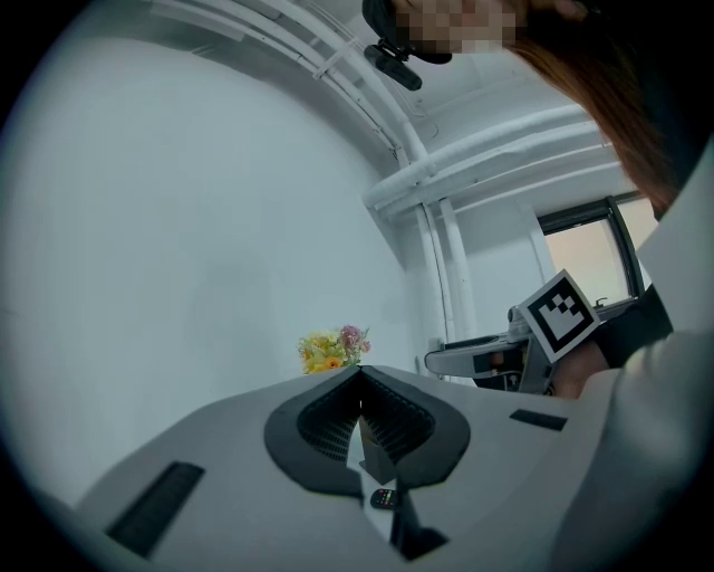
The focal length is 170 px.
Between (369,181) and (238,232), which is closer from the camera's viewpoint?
(238,232)

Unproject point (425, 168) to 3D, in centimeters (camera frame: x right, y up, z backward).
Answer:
(41.3, 71.3, -85.9)

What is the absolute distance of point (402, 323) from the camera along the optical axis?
1242 millimetres

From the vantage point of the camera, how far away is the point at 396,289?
4.158ft

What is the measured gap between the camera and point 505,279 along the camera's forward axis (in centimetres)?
92.5

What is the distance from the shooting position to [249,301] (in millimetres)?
504

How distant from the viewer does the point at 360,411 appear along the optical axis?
99mm

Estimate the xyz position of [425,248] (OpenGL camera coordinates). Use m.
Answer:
(0.482, 0.262, -1.130)

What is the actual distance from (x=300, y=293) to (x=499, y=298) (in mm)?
1226

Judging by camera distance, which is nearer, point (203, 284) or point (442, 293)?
point (203, 284)

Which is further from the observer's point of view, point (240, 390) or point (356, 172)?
point (356, 172)

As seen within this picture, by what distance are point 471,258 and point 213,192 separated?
4.983 feet

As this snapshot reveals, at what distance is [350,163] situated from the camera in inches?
45.35

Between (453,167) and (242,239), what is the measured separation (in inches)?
51.04

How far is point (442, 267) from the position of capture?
3.434ft

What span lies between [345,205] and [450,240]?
728mm

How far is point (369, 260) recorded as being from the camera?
1.074 meters
